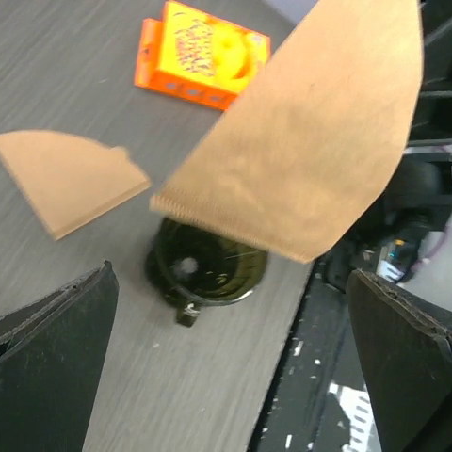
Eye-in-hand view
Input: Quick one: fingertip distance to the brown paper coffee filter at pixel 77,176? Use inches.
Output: Around 13 inches, I'd say.
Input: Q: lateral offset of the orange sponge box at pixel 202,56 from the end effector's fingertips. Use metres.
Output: 0.04 metres to the left.
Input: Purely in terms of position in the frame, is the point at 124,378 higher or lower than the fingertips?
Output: The point at 124,378 is lower in the frame.
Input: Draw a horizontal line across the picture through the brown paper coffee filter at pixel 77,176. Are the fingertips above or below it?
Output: In the picture, the fingertips are below the brown paper coffee filter at pixel 77,176.
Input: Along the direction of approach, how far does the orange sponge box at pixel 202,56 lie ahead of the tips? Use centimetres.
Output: Approx. 38 centimetres.
